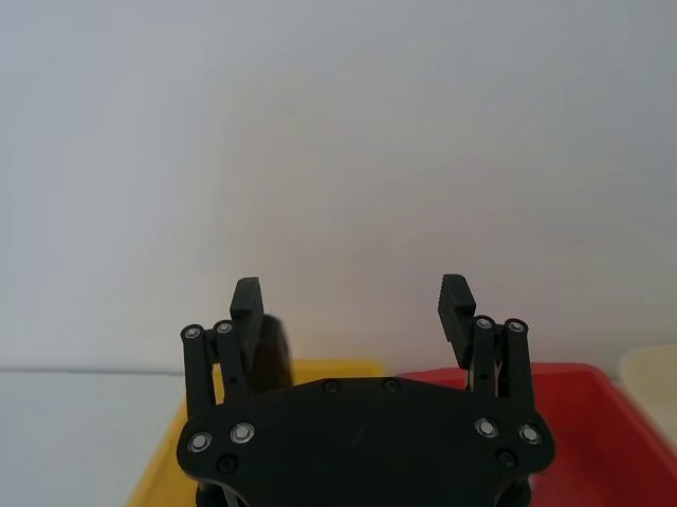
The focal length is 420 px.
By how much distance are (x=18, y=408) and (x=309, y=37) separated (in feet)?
1.639

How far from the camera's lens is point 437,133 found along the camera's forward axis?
14.38 inches

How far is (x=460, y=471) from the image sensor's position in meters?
0.090

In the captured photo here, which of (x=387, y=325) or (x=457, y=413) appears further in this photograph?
(x=387, y=325)

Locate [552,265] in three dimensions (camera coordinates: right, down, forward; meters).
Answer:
(0.217, 0.012, 0.417)

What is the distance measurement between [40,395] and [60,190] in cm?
25.6

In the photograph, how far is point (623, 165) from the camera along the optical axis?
0.382 m

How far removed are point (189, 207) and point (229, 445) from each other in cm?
32.0

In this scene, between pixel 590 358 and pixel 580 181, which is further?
pixel 590 358

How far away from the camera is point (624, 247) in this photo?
0.413m

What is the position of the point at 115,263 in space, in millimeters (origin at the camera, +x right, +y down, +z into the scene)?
(-218, 9, 407)

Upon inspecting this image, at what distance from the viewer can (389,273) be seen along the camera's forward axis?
0.410 meters

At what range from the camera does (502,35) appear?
0.331 metres

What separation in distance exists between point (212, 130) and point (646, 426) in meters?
0.443

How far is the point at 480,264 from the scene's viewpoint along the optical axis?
41.0cm

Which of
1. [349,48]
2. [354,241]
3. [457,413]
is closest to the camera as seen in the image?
[457,413]

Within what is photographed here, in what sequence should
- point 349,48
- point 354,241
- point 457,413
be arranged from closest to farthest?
1. point 457,413
2. point 349,48
3. point 354,241

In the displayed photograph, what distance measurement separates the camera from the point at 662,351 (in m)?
0.402

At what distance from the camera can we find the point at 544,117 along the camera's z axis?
1.190 ft

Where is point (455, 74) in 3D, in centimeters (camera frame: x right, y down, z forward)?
(9.9, -15.0, 34.6)

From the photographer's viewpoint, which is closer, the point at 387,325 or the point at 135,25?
the point at 135,25

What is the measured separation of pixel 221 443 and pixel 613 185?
423 millimetres

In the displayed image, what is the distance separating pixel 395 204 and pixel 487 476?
312 mm
